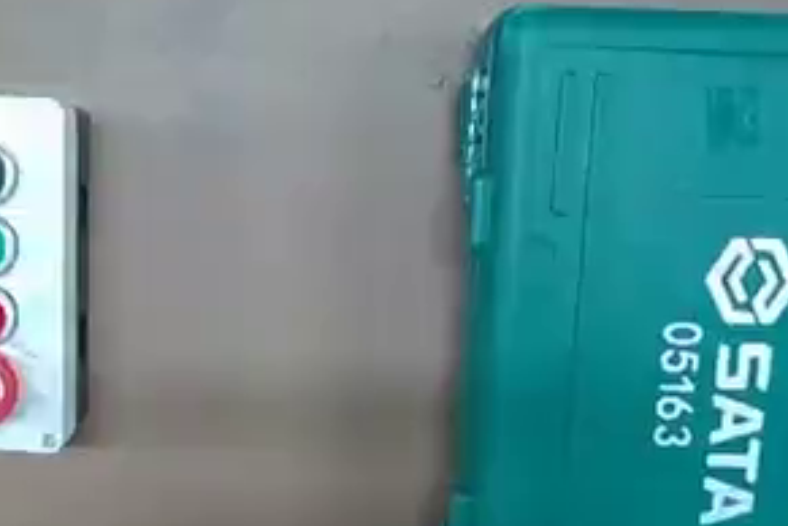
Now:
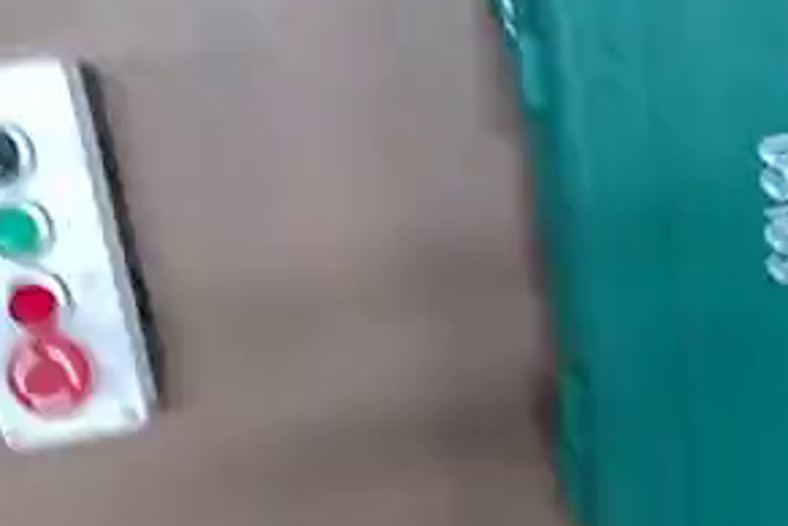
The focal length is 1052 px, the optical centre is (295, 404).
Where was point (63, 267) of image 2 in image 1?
[18, 288]
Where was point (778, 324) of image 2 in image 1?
[652, 483]
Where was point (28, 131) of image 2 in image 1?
[17, 157]
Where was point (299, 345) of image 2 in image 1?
[219, 412]
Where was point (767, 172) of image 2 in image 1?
[667, 350]
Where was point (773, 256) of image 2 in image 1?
[660, 425]
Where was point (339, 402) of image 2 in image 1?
[244, 473]
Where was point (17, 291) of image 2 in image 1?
out of view
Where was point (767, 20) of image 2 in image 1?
[689, 217]
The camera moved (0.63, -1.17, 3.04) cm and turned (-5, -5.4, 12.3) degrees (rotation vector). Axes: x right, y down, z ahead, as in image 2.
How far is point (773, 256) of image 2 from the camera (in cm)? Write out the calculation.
Same point in image 1: (660, 425)
Lens distortion: small
Corrected for the turn = (660, 425) rotated by (5, 5.4, -12.3) degrees = (763, 240)
Parallax in y = 240 - 256 = -16 px
Pixels from centre = 240 - 404 = -164 px
Depth = (focal length · move down - pixels from centre · move ahead) / parallax = (1052 · (-1.17) - (-164) · 3.04) / (-16) = (-1230.84 - (-498.56)) / (-16) = -732.28 / (-16) = 45.8 cm
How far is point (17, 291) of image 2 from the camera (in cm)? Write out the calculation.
Same point in image 1: out of view, so can't triangulate
Depth ≈ 46.8 cm
